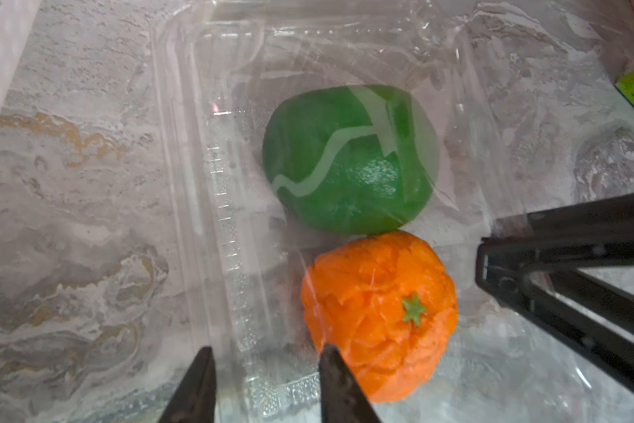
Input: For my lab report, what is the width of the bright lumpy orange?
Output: 5.8 centimetres
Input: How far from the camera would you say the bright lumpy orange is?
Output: 12.0 centimetres
